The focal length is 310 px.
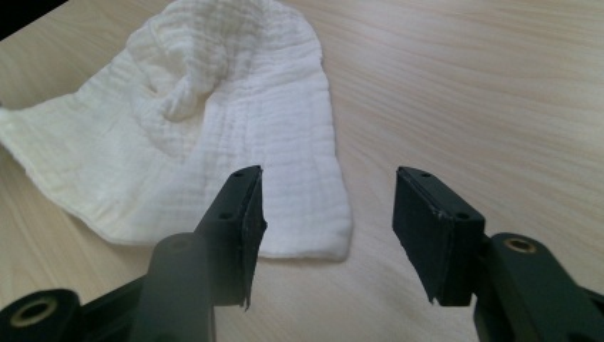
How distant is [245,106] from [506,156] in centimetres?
16.9

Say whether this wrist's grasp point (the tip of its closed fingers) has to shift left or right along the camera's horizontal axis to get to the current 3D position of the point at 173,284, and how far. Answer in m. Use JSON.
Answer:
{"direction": "left", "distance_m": 0.032}

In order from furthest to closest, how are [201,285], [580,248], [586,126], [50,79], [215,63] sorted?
1. [50,79]
2. [215,63]
3. [586,126]
4. [580,248]
5. [201,285]

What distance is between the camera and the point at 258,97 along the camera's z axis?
232mm

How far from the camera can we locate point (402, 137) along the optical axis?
0.184 meters

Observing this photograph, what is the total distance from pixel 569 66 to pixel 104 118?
12.92 inches

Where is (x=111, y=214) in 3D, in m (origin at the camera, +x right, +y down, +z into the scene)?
(-0.117, 0.026, 0.190)

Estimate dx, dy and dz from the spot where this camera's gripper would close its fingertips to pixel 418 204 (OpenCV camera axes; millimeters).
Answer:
(23, 1, -27)

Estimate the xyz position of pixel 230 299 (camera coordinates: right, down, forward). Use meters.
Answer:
(-0.017, 0.031, 0.075)

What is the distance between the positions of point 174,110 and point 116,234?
3.93 inches

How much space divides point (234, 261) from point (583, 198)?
163 mm

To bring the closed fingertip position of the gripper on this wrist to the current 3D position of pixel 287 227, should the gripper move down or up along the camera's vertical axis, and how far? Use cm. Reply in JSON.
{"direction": "down", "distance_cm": 2.1}

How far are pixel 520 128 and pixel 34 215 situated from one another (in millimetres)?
317

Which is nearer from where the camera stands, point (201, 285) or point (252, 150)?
point (201, 285)

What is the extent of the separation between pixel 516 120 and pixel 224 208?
174mm

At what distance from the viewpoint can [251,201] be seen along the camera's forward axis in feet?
0.270

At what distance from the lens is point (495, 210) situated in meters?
0.148

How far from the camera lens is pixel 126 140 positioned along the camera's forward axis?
0.760ft

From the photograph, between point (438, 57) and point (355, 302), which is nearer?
point (355, 302)

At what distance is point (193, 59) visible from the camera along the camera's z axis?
0.229 meters

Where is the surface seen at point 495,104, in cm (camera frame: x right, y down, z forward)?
(11.5, -4.0, 18.2)

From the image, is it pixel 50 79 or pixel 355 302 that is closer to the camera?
pixel 355 302

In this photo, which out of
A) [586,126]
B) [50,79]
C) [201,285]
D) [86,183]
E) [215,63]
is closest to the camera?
[201,285]

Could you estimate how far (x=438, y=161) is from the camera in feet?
0.557

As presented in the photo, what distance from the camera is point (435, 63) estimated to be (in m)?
0.211

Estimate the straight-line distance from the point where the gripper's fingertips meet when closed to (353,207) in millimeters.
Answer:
58

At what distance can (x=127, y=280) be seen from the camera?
0.171 metres
